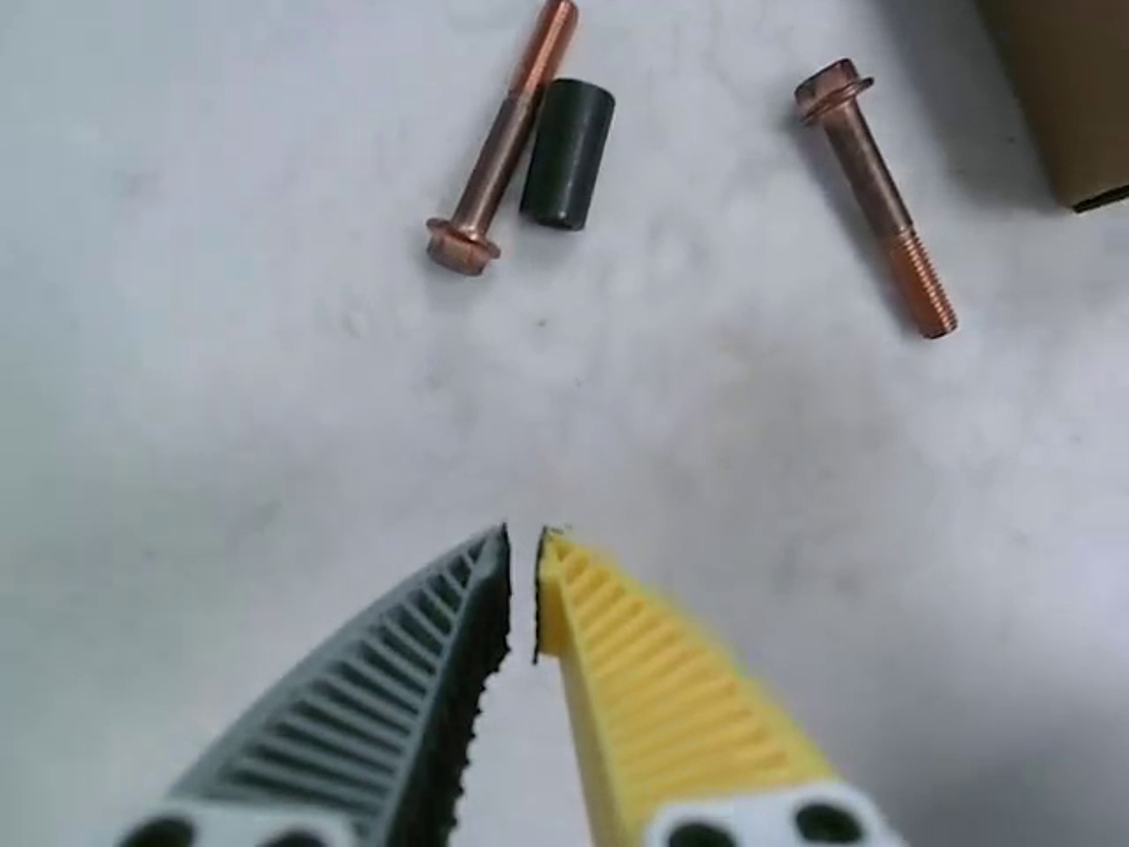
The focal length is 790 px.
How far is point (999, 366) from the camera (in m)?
0.218
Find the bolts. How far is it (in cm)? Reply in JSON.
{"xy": [879, 194], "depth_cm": 20.7}
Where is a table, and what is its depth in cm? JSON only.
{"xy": [214, 352], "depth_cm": 22.9}
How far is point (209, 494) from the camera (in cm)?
23.1
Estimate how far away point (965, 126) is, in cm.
21.6
